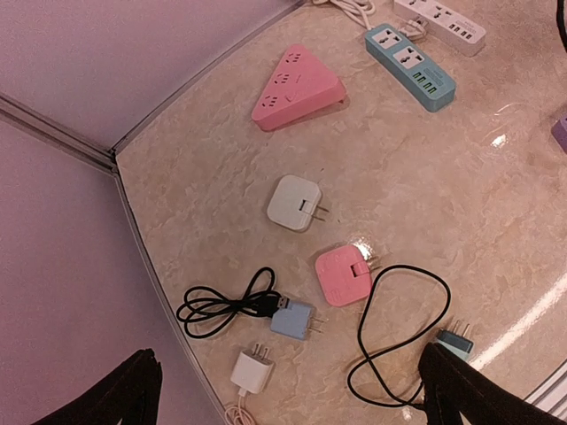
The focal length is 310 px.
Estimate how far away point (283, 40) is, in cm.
49.5
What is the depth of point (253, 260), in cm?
40.7
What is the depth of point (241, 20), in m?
0.511
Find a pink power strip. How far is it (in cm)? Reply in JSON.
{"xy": [302, 86], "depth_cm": 40.4}
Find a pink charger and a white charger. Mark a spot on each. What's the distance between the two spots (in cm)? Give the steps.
Pink charger: at (343, 270), depth ~ 35.2 cm
White charger: at (296, 198), depth ~ 39.4 cm
Gap in the image plane ~ 9.9 cm
Depth gap = 39.4 - 35.2 = 4.2 cm
Straight-line distance = sqrt(gap in the image plane**2 + depth gap**2) = sqrt(9.9**2 + 4.2**2) = 10.8 cm
